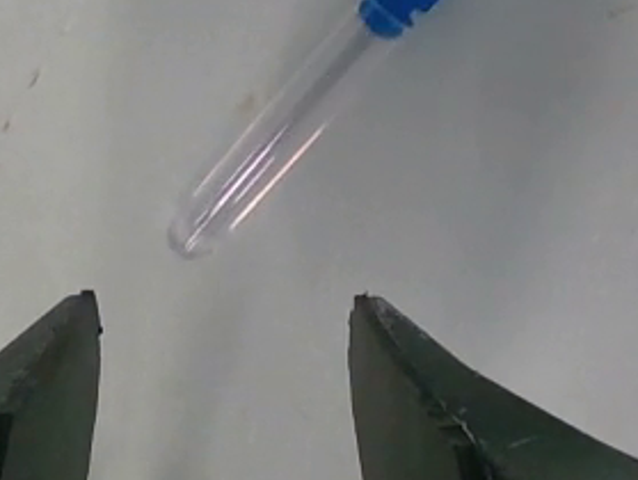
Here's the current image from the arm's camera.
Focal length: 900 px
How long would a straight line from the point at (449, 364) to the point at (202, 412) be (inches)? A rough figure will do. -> 5 inches
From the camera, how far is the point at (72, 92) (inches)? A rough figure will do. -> 8 inches
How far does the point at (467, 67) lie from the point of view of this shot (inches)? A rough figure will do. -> 7 inches
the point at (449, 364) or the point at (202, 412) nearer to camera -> The point at (449, 364)
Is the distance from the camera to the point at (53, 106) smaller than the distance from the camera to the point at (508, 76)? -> No
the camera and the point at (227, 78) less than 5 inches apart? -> No
